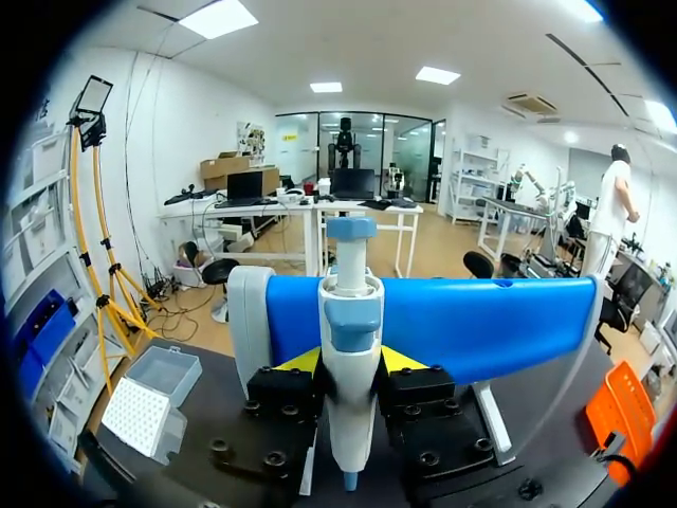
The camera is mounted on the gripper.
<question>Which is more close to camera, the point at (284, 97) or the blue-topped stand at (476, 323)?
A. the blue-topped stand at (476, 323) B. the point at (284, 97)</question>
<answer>A.</answer>
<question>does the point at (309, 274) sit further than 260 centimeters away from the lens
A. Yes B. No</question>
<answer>B.</answer>
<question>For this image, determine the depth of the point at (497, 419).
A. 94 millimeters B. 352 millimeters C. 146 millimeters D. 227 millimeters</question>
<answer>D.</answer>
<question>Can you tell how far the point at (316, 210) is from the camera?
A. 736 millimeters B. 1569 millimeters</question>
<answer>B.</answer>
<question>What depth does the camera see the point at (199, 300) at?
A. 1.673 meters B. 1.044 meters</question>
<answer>A.</answer>
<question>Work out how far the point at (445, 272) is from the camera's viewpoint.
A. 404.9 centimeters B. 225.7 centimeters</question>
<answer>B.</answer>
